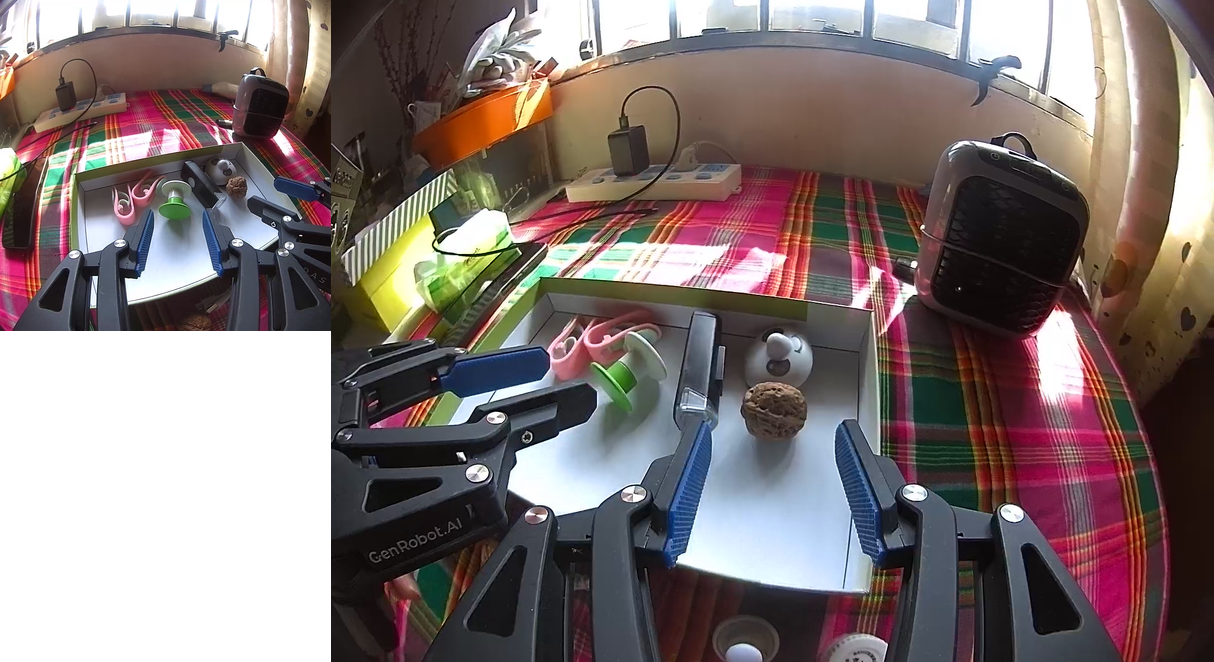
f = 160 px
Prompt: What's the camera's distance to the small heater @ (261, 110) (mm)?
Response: 239 millimeters.

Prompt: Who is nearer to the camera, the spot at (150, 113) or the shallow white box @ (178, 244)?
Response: The shallow white box @ (178, 244).

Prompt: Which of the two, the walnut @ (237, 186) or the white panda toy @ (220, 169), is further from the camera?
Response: The white panda toy.

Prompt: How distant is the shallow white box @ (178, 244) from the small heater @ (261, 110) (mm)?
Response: 265 millimeters.

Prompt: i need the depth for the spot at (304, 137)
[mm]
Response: 651 millimeters.

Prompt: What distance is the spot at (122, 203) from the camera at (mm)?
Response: 163 millimeters.

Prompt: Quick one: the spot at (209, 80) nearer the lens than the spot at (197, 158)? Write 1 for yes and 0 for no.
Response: 0

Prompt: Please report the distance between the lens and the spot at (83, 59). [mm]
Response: 325 millimeters.

